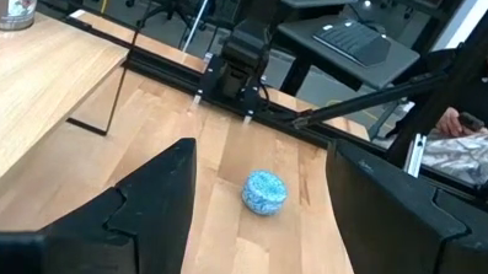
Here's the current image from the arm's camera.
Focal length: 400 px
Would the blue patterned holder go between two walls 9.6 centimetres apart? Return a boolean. True
